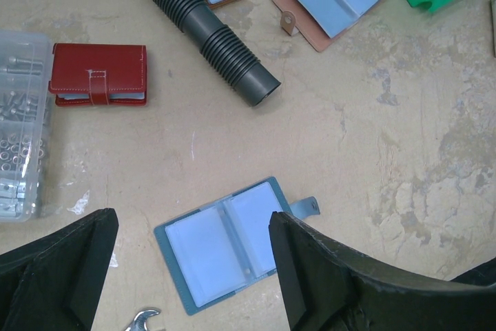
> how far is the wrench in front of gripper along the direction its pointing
approximately 1.5 centimeters
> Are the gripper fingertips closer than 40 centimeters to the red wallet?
yes
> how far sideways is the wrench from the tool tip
5.9 centimeters left
